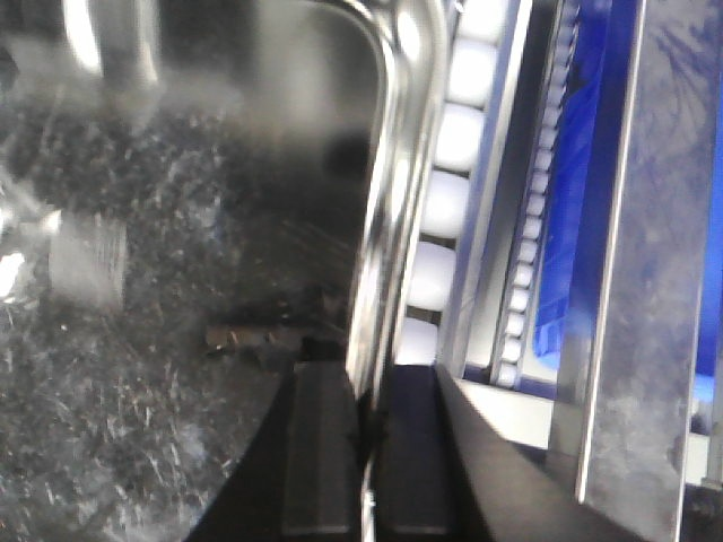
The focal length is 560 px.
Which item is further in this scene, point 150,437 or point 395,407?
point 150,437

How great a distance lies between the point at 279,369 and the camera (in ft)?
0.642

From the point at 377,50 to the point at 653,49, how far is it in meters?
0.115

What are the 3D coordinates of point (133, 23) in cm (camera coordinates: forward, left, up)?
(20.1, 8.1, 8.2)

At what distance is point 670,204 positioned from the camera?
8.43 inches

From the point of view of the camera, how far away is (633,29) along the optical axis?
0.746 feet

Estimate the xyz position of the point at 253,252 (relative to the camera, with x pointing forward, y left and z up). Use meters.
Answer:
(0.199, 0.038, 0.000)

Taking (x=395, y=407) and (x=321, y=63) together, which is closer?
(x=395, y=407)

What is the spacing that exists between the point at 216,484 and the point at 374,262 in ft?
0.310

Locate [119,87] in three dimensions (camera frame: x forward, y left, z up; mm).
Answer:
(203, 87, 60)

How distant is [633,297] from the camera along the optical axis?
0.206 meters

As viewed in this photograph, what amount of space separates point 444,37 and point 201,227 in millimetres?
108

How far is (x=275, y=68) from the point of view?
20.0 cm

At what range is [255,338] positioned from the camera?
196 millimetres

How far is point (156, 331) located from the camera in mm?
198

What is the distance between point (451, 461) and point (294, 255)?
0.123m

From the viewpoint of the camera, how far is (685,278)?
209 millimetres

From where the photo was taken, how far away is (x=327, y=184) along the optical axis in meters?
0.198

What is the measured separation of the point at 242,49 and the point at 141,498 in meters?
0.162

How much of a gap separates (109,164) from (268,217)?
6.1 centimetres
